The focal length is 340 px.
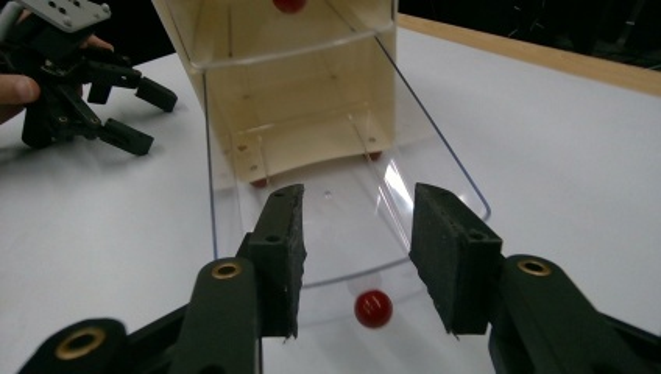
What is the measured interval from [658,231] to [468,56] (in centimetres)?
26.6

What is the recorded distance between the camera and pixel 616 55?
1.637 metres

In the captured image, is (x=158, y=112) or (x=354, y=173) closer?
(x=354, y=173)

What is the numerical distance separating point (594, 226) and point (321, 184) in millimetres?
179

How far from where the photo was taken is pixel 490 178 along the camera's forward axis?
0.246 m

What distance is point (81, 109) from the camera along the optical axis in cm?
28.9

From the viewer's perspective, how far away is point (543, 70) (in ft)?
1.148

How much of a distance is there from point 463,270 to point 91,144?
1.309ft

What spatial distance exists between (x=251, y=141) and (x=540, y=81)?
0.288 metres

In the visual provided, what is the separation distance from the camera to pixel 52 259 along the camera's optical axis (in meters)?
0.240

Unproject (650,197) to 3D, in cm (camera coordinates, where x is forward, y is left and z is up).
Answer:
(21.7, -20.7, -0.7)

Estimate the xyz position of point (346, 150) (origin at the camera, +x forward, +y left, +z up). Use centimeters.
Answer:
(26.1, -1.3, 2.8)

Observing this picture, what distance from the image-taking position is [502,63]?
14.61 inches

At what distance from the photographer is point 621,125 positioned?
0.894 ft

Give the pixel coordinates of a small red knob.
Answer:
[373, 307]

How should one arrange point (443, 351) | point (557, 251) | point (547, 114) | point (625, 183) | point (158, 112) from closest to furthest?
point (443, 351), point (557, 251), point (625, 183), point (547, 114), point (158, 112)

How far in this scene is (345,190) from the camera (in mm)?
253

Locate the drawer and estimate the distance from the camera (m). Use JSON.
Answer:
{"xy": [312, 156], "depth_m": 0.260}

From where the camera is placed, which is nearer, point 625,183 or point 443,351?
point 443,351
